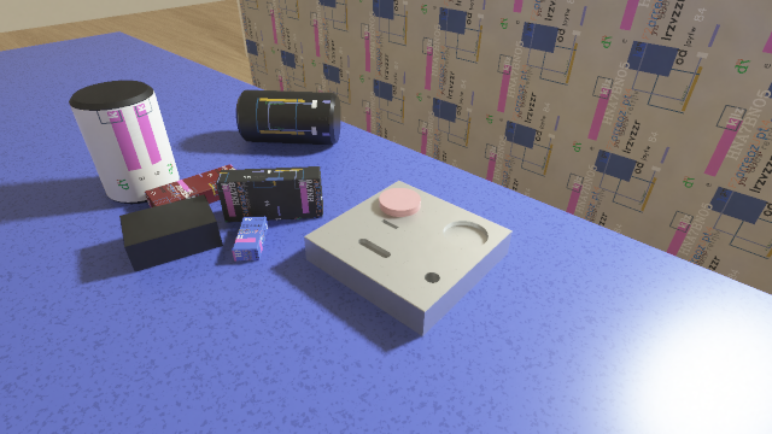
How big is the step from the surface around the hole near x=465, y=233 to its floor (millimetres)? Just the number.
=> 5
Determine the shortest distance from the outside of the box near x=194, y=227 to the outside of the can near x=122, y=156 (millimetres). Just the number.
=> 59
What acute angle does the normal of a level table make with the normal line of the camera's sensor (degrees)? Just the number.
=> 55
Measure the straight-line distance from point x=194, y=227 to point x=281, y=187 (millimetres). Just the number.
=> 86
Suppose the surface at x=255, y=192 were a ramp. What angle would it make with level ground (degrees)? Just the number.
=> 90
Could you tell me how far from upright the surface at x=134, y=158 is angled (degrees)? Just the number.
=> 0
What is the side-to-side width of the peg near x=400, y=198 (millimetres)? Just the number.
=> 39
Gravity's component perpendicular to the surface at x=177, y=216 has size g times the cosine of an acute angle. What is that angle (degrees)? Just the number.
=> 0
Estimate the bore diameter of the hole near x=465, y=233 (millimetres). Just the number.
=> 39
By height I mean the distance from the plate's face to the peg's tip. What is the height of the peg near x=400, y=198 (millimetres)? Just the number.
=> 7
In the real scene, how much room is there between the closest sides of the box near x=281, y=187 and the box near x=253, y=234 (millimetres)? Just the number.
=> 10
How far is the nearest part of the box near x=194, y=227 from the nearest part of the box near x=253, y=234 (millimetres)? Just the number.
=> 15
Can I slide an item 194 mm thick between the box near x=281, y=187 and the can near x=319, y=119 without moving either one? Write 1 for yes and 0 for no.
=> 0
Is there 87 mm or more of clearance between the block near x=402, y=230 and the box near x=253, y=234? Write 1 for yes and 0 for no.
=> 0
